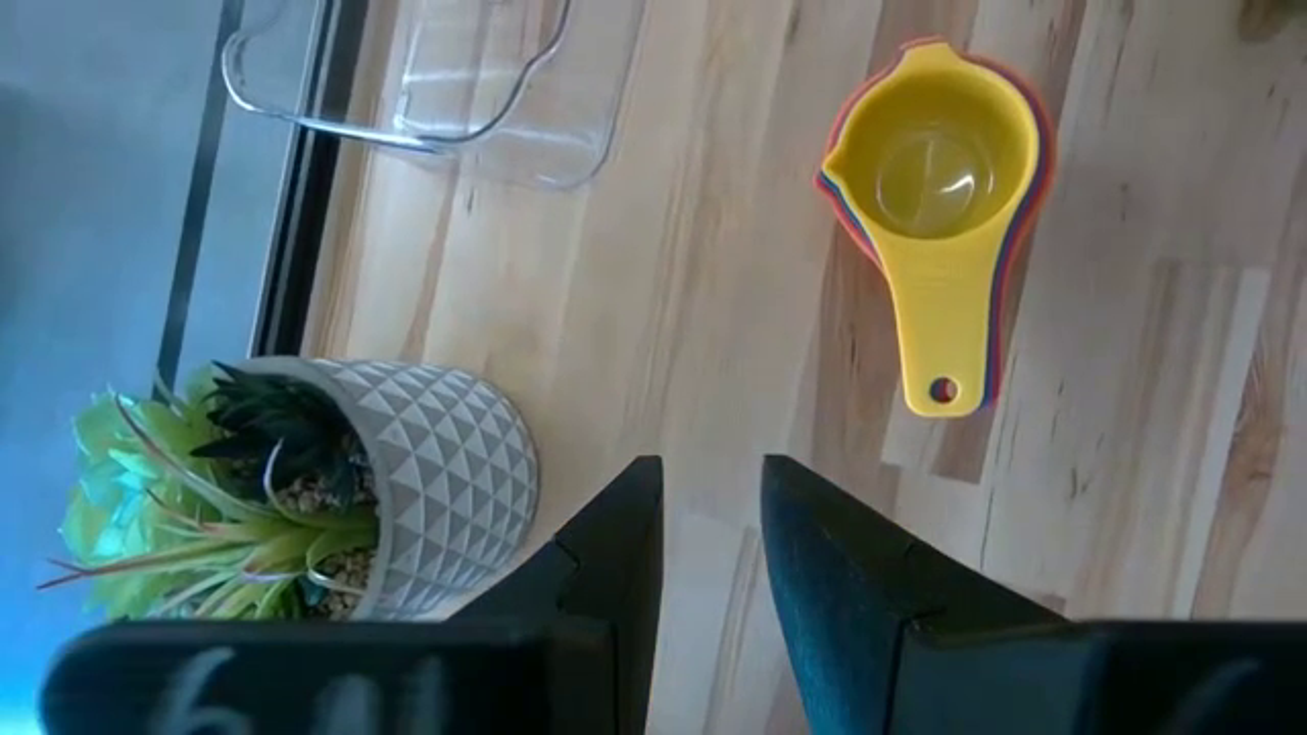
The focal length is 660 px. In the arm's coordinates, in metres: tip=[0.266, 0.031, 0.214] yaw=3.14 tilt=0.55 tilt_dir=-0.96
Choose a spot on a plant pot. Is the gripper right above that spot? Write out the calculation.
Plant pot: pixel (438, 425)
Going straight down, the gripper lands at: (838, 454)
Error right in the image ≈ -0.165 m
Error up in the image ≈ 0.015 m
Image right, in the arm's axes = (cos(yaw), sin(yaw)) = (cos(3.14), sin(3.14)) = (-1.000, 0.002)
Image up, in the arm's axes = (-sin(yaw), cos(yaw)) = (-0.002, -1.000)
Move = error right · image right + error up · image up = -0.165 · (-1.000, 0.002) + 0.015 · (-0.002, -1.000) = (0.165, -0.015) m
Goal = tip + move = (0.266, 0.031) + (0.165, -0.015) = (0.431, 0.016) m
Distance to move = √(0.165² + (-0.015)²) = 0.166 m
Lined up (within 0.02 m)? 0.166 ≥ 0.02, so no
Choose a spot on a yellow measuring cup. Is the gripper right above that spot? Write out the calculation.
Yellow measuring cup: pixel (936, 166)
Going straight down, the gripper lands at: (838, 454)
Error right in the image ≈ 0.048 m
Error up in the image ≈ 0.121 m
Image right, in the arm's axes = (cos(yaw), sin(yaw)) = (cos(3.14), sin(3.14)) = (-1.000, 0.002)
Image up, in the arm's axes = (-sin(yaw), cos(yaw)) = (-0.002, -1.000)
Move = error right · image right + error up · image up = 0.048 · (-1.000, 0.002) + 0.121 · (-0.002, -1.000) = (-0.048, -0.121) m
Goal = tip + move = (0.266, 0.031) + (-0.048, -0.121) = (0.218, -0.090) m
Distance to move = √((-0.048)² + (-0.121)²) = 0.130 m
Lined up (within 0.02 m)? 0.130 ≥ 0.02, so no
